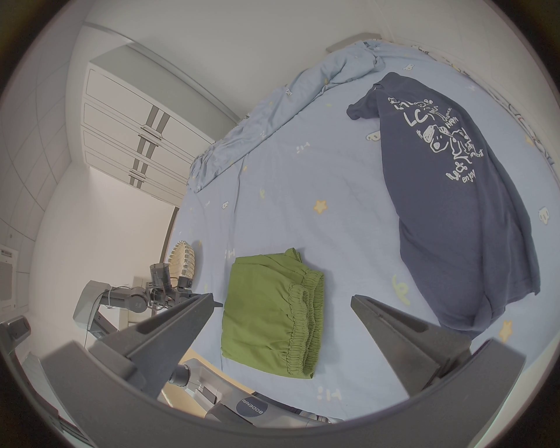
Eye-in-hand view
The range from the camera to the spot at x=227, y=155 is 80cm.
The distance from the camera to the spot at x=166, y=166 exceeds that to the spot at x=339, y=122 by 104cm.
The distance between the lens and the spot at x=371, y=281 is 22cm.
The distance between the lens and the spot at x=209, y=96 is 120cm.
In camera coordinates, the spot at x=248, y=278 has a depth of 36cm.
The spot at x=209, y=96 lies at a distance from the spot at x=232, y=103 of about 25cm.
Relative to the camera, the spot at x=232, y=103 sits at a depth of 131cm.
